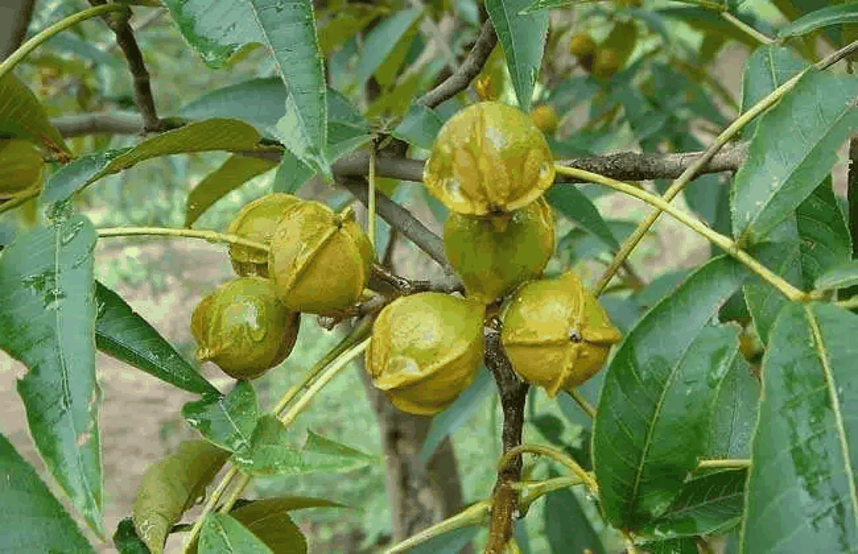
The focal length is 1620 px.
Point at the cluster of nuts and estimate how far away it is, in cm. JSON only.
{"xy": [421, 323], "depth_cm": 41.7}
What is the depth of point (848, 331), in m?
0.367
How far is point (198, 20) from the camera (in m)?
0.402
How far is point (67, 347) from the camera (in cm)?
37.9
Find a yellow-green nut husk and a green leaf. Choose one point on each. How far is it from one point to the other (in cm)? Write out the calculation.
Yellow-green nut husk: pixel (489, 161), depth ≈ 40.5 cm
Green leaf: pixel (664, 396), depth ≈ 37.4 cm
Offset across the image ≈ 6.9 cm
Depth offset = 40.5 - 37.4 = 3.1 cm
Total distance = √(offset across the image² + depth offset²) = √(6.9² + 3.1²) = 7.6 cm
